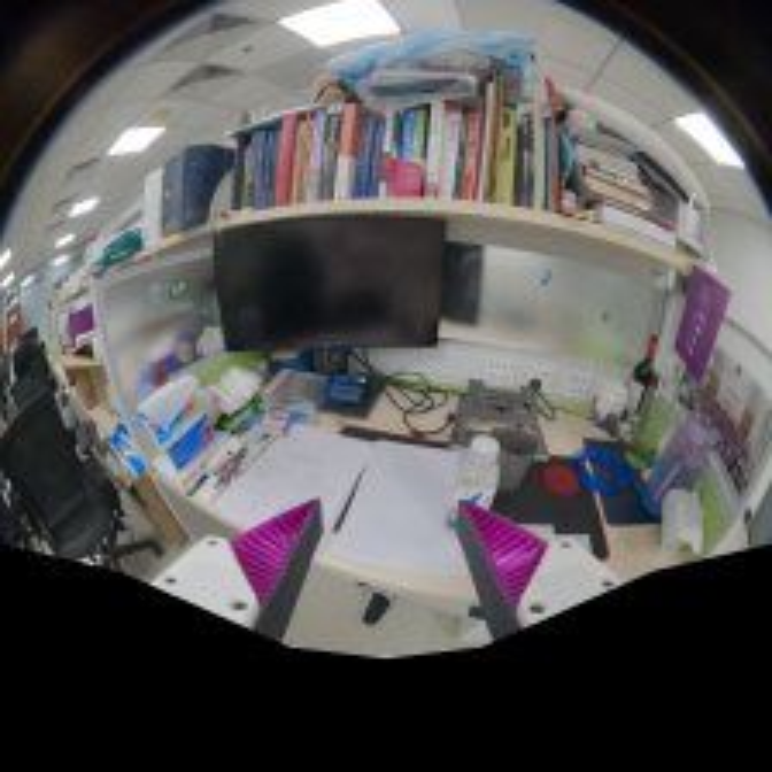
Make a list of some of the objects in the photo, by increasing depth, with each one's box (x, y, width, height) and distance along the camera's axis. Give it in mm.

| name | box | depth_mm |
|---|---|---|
| clear plastic bottle | [445, 438, 55, 96] | 355 |
| black desk mat | [586, 438, 72, 89] | 426 |
| book | [493, 107, 24, 100] | 440 |
| book | [334, 103, 28, 97] | 457 |
| white paper sheet | [331, 441, 138, 135] | 482 |
| blue cable coil | [572, 448, 59, 48] | 506 |
| book | [317, 103, 28, 97] | 509 |
| red round coaster | [545, 465, 34, 31] | 523 |
| gray cup | [493, 427, 45, 66] | 531 |
| book | [365, 117, 28, 79] | 535 |
| book | [272, 114, 28, 93] | 544 |
| book | [352, 117, 24, 83] | 552 |
| white paper sheet | [217, 424, 155, 127] | 572 |
| black monitor | [214, 217, 231, 135] | 658 |

